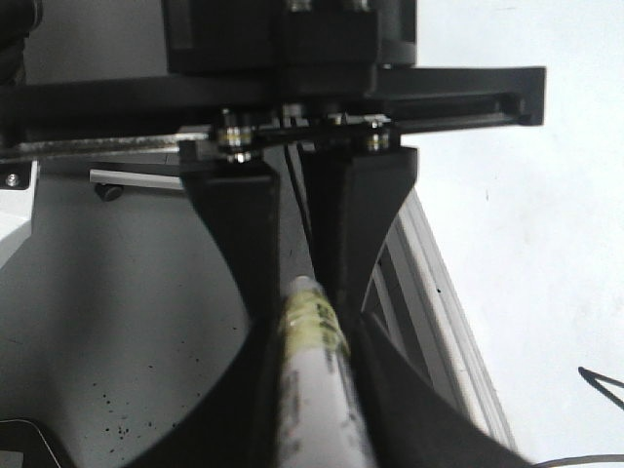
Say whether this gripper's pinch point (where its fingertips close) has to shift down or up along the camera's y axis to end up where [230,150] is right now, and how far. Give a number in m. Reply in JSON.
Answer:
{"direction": "up", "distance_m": 0.049}

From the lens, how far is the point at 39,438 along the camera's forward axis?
2.941 ft

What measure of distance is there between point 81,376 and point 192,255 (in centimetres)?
36.8

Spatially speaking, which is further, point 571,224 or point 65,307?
point 65,307

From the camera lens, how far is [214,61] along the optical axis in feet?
0.350

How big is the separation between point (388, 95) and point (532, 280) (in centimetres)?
23.2

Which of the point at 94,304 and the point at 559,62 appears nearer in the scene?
the point at 559,62

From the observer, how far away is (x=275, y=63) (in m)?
0.105

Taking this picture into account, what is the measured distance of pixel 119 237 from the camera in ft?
3.959

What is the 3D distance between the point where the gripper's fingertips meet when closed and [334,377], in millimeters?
34

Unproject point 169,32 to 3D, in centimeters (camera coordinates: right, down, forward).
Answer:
(-3.3, -4.2, 10.7)

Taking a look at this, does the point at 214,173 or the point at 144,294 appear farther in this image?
the point at 144,294

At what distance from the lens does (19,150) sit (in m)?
0.120

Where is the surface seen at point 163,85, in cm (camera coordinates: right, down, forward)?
(-3.6, -3.2, 11.2)

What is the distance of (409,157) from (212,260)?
45.08 inches

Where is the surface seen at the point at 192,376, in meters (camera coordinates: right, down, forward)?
(-0.271, 0.337, 1.054)

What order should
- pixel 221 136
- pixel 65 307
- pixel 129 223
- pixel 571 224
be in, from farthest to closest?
1. pixel 129 223
2. pixel 65 307
3. pixel 571 224
4. pixel 221 136

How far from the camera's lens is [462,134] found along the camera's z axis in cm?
37.4

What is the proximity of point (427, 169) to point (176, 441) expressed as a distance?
1.085ft

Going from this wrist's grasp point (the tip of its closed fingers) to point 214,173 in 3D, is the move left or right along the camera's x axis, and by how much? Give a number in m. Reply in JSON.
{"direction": "left", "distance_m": 0.025}

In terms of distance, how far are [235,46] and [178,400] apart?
1.041m

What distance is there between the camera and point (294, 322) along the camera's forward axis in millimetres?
108

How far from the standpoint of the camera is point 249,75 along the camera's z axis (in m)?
0.111

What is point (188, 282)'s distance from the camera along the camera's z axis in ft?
3.880

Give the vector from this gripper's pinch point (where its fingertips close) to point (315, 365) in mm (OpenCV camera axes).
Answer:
(-1, -6, -30)

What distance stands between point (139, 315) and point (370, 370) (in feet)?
3.676

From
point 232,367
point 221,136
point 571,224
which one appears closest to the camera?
point 232,367
